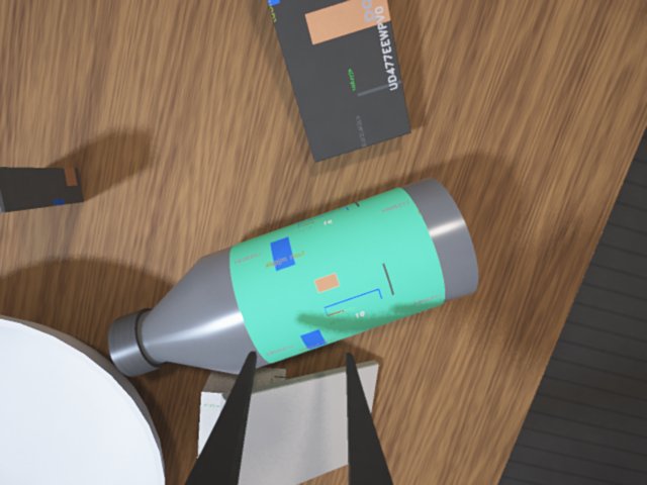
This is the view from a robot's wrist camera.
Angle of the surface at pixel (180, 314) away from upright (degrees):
51
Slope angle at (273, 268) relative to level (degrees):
38
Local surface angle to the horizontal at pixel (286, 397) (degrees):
29
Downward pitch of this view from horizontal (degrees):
79
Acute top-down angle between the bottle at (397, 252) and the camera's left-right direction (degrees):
19
